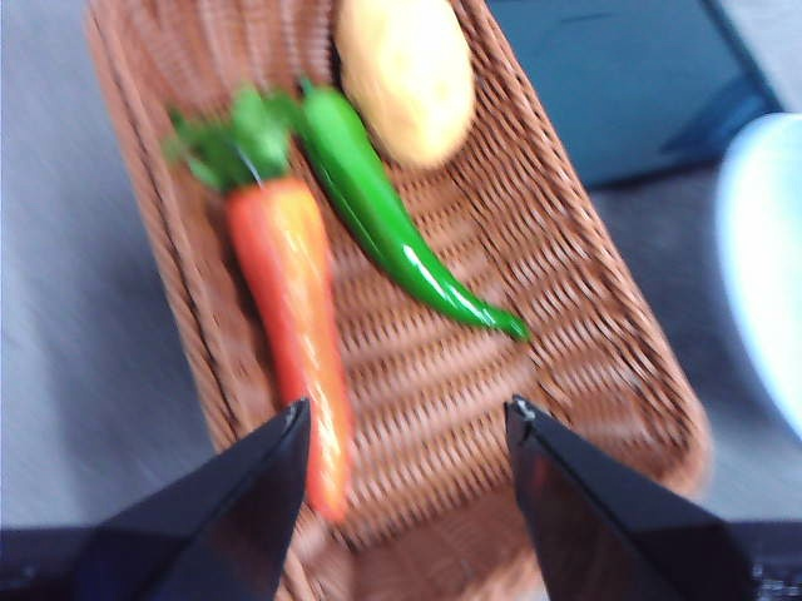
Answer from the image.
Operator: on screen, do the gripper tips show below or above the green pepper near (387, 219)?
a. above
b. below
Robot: b
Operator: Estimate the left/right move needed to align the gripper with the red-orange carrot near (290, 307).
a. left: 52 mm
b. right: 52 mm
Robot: a
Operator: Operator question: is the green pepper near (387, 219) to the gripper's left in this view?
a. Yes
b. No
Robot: a
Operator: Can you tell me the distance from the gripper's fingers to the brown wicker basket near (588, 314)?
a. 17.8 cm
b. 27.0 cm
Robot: a
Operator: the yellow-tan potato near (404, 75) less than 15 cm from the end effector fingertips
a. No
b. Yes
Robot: a
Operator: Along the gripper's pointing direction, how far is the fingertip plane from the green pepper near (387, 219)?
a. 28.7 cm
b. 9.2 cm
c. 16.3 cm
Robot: c
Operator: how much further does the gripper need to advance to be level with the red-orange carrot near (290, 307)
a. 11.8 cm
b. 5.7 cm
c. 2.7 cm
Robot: a
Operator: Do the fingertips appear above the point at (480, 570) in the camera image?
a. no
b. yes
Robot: b
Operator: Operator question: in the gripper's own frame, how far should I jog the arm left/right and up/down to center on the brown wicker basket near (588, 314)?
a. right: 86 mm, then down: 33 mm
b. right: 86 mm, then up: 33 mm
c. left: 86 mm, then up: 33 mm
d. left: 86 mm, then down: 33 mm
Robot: a
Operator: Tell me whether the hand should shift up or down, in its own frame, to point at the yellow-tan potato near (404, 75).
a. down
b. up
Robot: b
